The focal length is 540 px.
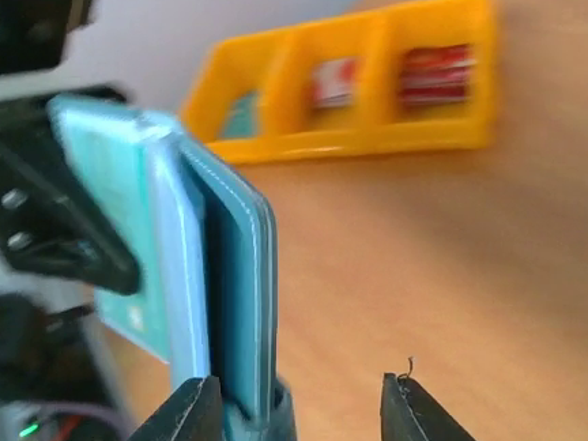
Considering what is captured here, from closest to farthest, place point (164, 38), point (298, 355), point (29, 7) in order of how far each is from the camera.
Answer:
1. point (29, 7)
2. point (298, 355)
3. point (164, 38)

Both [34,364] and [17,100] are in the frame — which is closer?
[17,100]

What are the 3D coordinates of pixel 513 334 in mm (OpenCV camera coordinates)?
(176, 91, 428)

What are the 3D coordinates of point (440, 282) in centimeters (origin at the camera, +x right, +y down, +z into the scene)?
(13.1, 5.5, 47.9)

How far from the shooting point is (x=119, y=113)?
0.597 feet

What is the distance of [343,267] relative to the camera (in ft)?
1.742

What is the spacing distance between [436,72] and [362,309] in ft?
0.918

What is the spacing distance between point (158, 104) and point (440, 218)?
472mm

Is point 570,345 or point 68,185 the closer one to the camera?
point 68,185

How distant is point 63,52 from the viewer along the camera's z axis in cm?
21.8

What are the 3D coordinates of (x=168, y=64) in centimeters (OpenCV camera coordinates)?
(-18.1, -22.5, 76.9)

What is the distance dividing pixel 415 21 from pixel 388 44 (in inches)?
2.00

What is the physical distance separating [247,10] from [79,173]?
654 millimetres

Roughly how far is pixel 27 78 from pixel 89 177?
59 millimetres

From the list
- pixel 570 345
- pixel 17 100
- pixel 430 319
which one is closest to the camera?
pixel 17 100

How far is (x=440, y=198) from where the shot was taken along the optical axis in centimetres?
52.9

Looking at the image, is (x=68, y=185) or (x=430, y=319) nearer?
(x=68, y=185)

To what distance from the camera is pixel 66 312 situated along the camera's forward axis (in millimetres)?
627

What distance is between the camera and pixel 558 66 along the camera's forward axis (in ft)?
1.842

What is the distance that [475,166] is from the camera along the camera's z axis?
533 mm

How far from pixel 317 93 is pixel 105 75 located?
299 millimetres

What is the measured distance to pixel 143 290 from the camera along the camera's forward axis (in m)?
0.195

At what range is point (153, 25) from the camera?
0.728m
